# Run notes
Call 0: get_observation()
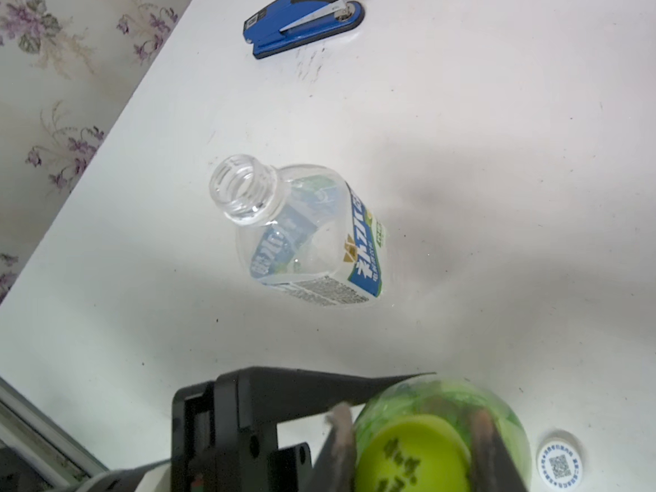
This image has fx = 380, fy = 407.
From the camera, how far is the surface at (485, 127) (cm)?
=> 34.1 centimetres
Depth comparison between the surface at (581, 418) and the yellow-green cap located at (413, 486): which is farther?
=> The surface at (581, 418)
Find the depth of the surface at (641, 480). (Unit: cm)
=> 21.8 centimetres
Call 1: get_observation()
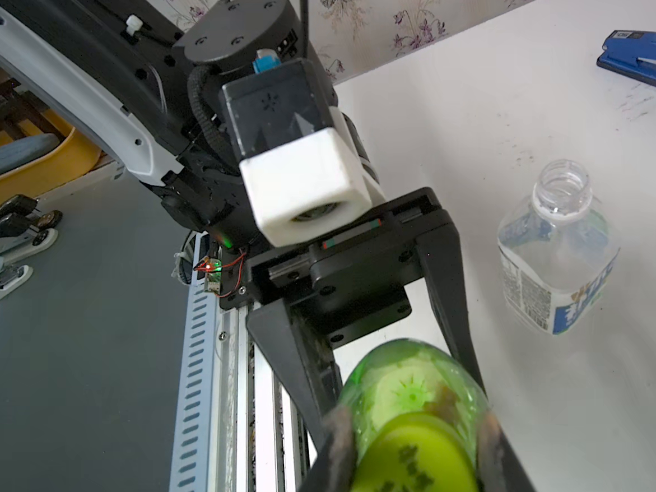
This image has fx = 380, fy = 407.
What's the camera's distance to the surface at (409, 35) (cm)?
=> 66.9 centimetres
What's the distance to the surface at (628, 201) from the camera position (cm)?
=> 33.6 centimetres
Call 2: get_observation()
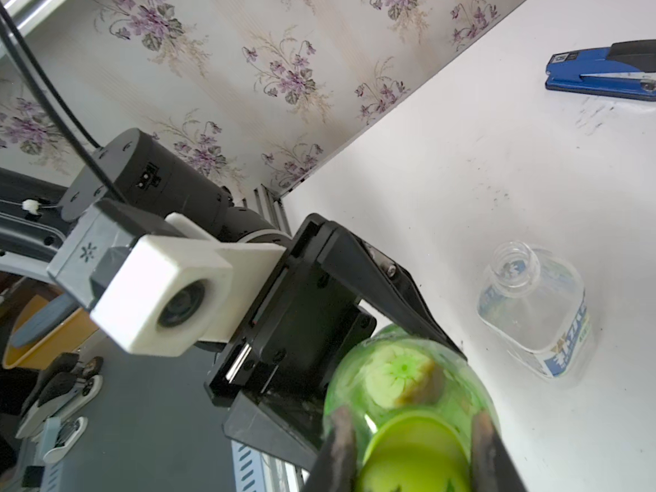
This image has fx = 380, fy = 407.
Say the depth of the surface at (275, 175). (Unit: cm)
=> 79.2 centimetres
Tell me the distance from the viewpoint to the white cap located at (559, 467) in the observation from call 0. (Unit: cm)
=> 24.2 centimetres
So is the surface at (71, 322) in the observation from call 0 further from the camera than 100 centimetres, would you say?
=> No
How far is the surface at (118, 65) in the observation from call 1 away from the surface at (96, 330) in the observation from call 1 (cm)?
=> 41.5 centimetres
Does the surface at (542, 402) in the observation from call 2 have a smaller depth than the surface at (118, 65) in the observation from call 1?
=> No
